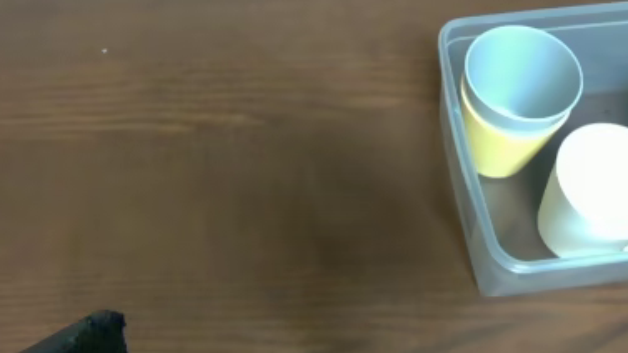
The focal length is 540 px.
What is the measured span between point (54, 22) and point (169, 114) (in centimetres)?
16.7

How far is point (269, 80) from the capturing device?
47.9cm

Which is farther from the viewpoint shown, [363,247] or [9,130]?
[9,130]

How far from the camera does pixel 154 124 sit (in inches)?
18.45

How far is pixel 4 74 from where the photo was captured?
1.669 feet

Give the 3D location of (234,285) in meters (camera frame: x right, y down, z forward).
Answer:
(-0.055, 0.077, 0.397)

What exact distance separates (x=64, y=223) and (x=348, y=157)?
222 mm

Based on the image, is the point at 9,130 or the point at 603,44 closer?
the point at 603,44

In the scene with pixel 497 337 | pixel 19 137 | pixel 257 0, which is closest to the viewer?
pixel 497 337

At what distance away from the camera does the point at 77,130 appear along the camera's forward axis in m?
0.473

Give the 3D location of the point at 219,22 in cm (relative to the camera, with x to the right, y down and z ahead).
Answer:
(-8.8, -14.6, 51.7)

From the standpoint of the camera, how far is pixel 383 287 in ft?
1.265

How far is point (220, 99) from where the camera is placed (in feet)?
1.557

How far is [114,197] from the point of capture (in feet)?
1.443

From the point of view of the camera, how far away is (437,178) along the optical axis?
0.420 metres

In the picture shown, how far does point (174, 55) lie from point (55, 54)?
110 mm

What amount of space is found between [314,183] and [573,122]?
0.728ft

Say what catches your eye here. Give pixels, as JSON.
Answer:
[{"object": "container", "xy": [470, 213]}]
